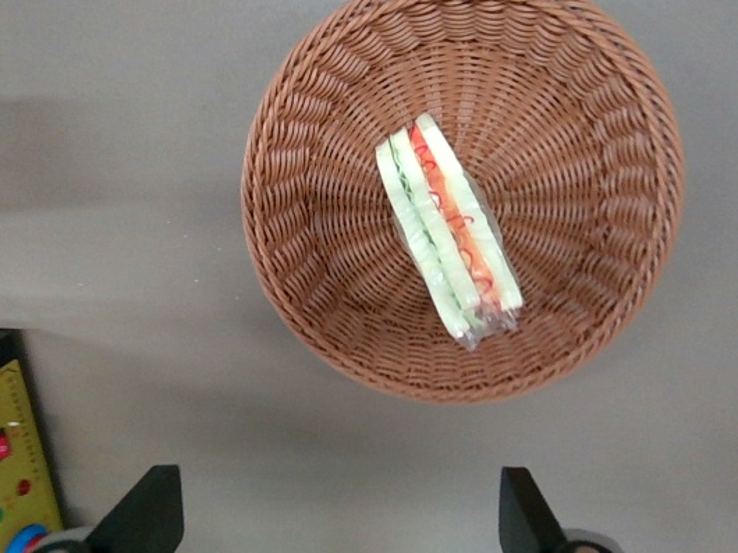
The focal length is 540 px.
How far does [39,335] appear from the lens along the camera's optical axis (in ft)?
1.61

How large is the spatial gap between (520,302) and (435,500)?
0.944ft

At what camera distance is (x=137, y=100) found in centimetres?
41.5

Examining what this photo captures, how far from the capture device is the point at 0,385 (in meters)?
0.46

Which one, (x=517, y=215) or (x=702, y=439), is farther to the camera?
(x=702, y=439)

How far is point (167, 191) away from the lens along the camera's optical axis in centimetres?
43.6

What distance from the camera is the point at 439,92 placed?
0.38 meters

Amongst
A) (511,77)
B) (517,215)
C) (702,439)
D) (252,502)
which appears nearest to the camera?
(511,77)

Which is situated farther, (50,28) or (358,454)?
(358,454)

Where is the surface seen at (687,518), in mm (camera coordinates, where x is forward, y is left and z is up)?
(488, -301, -229)

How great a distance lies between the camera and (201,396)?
19.57 inches

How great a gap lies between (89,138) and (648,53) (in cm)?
41.4

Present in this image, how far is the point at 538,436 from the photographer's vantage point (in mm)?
476

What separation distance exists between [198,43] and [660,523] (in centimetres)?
57.4

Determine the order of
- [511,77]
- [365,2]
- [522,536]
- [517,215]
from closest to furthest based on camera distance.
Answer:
[522,536] < [365,2] < [511,77] < [517,215]

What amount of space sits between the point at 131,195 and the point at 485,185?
0.913ft

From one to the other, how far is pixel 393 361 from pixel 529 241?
139mm

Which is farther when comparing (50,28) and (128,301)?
(128,301)

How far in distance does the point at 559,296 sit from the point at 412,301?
0.11 metres

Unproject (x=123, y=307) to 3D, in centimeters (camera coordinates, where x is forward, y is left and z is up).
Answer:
(47.4, 21.3, -2.7)

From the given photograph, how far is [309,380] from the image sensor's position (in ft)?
1.57

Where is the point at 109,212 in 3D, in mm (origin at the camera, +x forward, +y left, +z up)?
(446, 211, 52)

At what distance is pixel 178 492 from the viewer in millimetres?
148
